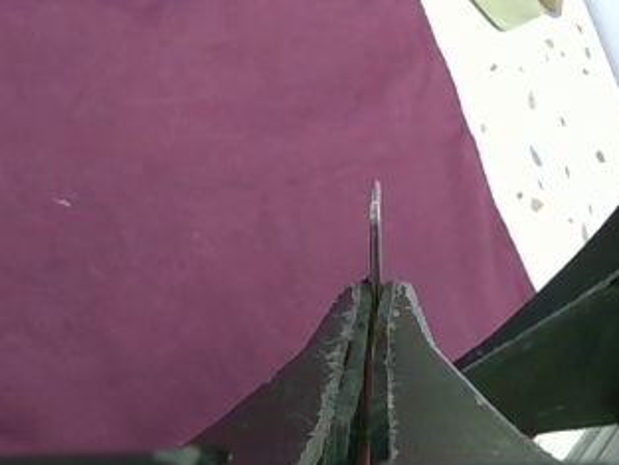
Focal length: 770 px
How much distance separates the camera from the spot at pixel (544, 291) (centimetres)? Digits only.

20.0

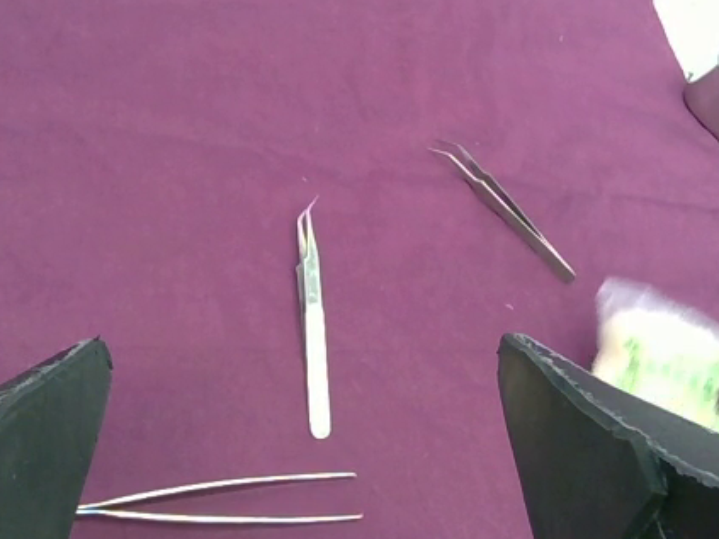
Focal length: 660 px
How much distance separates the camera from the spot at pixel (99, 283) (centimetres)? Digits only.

27.3

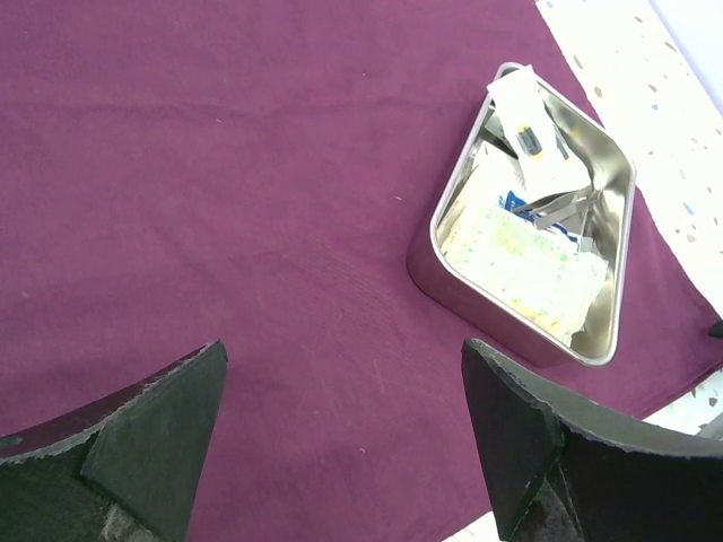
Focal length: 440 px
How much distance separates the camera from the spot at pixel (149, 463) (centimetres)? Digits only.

9.4

